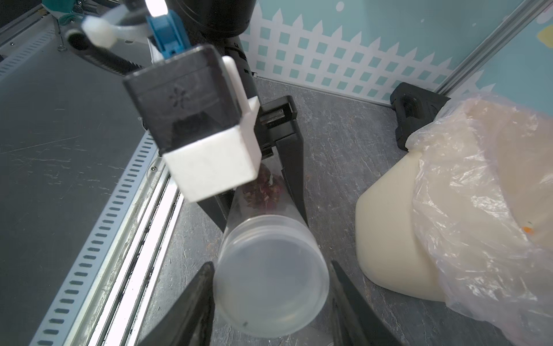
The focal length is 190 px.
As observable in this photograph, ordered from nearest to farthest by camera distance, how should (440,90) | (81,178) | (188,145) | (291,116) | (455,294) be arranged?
(188,145)
(291,116)
(455,294)
(81,178)
(440,90)

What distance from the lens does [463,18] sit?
0.52 metres

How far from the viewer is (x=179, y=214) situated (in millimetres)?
372

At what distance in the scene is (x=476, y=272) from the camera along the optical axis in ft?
0.54

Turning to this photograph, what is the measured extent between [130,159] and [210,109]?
1.445ft

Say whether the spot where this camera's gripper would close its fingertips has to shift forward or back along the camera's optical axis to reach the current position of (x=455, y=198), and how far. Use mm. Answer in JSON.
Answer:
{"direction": "forward", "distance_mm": 94}

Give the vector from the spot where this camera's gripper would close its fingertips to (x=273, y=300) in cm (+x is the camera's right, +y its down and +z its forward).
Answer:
(0.0, 0.6, -0.7)

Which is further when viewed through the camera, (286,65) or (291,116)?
(286,65)

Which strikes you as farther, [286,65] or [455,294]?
[286,65]

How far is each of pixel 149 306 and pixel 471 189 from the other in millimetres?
435

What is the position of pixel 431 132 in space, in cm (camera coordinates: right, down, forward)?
(20.0, -4.1, 24.1)

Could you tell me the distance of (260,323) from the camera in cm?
8.9

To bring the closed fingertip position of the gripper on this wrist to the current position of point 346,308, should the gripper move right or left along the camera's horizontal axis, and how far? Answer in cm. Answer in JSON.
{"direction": "right", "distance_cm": 2.6}

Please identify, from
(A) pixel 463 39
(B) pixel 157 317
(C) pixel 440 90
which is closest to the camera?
(B) pixel 157 317

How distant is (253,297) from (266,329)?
0.056 feet

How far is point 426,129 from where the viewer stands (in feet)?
0.81

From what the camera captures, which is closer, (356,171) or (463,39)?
(356,171)

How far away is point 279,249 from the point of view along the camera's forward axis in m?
0.08

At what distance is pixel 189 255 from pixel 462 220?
0.37 m

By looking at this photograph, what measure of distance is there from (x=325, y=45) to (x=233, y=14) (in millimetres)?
565

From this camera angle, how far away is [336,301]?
0.08 meters

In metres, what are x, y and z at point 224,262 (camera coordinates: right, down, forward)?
(-0.020, 0.037, 0.081)

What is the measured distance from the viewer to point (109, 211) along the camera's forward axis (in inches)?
13.73

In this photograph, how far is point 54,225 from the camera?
0.32 metres

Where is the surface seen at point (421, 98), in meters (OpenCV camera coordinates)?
(0.470, -0.202, 0.605)

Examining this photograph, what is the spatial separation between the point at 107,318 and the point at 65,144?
32.8 cm

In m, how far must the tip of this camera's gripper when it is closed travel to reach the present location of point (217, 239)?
0.30
